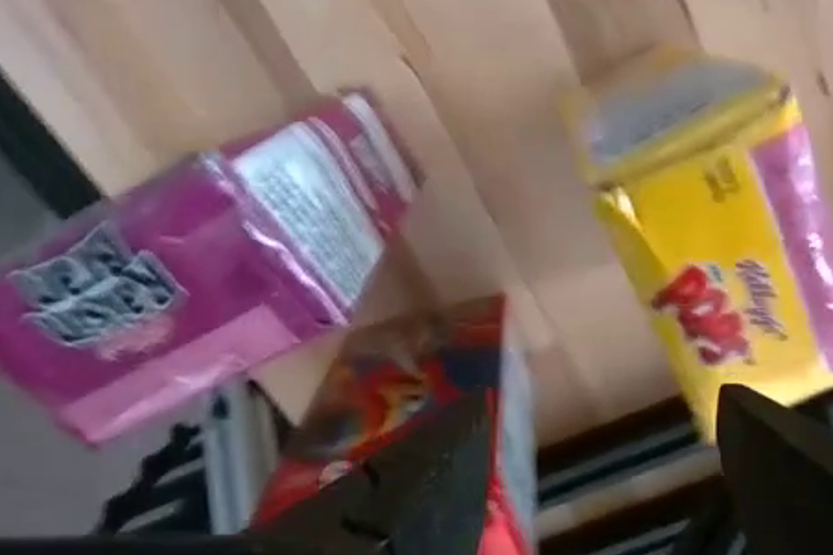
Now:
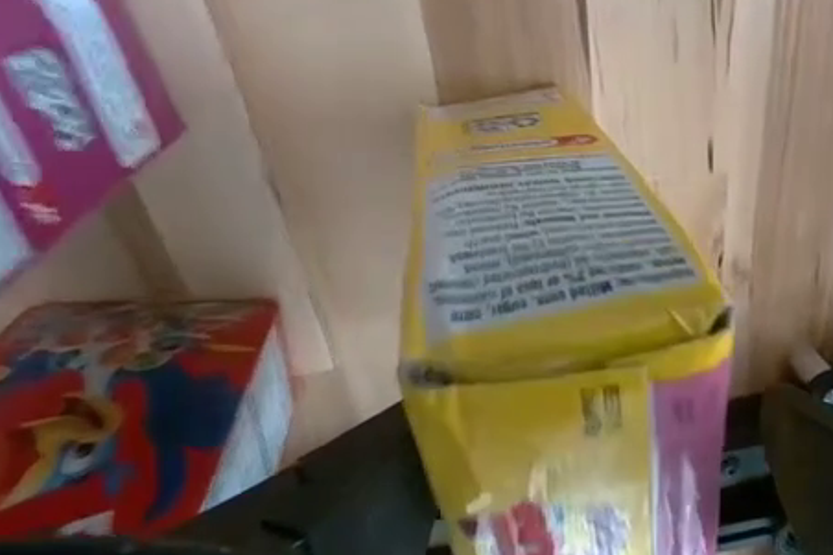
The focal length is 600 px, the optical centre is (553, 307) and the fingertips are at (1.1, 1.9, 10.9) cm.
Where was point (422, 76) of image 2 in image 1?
[563, 66]
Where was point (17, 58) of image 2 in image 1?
[353, 141]
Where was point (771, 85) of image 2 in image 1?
out of view
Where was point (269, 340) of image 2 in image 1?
[505, 317]
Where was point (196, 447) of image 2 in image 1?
[483, 383]
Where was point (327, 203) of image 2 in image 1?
[525, 207]
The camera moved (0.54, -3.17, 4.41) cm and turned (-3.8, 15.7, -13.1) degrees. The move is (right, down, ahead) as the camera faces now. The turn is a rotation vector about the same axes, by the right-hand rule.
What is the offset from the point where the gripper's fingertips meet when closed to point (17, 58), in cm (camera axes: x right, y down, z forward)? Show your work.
In image 1: (353, 141)
Lens distortion: small
Without the rotation = (353, 141) rotated by (3.8, -15.7, 13.1) degrees = (198, 2)
Disparity in x = 198 − 17 = 181 px
Pixels from centre = 198 − 553 = -355 px
Depth = (focal length × move right − pixels from centre × move ahead) / disparity = (600 × 0.54 − (-355) × 4.41) / 181 = (324 − (-1565.55)) / 181 = 1889.55 / 181 = 10.4 cm
Right of the camera = (x − centre x) × depth / focal length = (17 − 553) × 10.4 / 600 = -9.3 cm
Down from the camera = (y − centre y) × depth / focal length = (58 − 307) × 10.4 / 600 = -4.3 cm
From the fingertips = (right, down, depth) − fingertips = (-9.3, -4.3, 10.4) − (1.1, 1.9, 10.9) = (-10.4, -6.2, -0.5) cm
Between the fingers? no
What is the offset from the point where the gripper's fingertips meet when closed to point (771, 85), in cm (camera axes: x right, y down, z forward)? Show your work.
In image 1: out of view, so can't triangulate
Depth by eye ≈ 18.0 cm
Right of the camera = (x − centre x) × depth / focal length = (771 − 553) × 18.0 / 600 = 6.5 cm
Down from the camera = (y − centre y) × depth / focal length = (85 − 307) × 18.0 / 600 = -6.7 cm
From the fingertips = (right, down, depth) − fingertips = (6.5, -6.7, 18.0) − (1.1, 1.9, 10.9) = (5.4, -8.6, 7.1) cm
Between the fingers? no
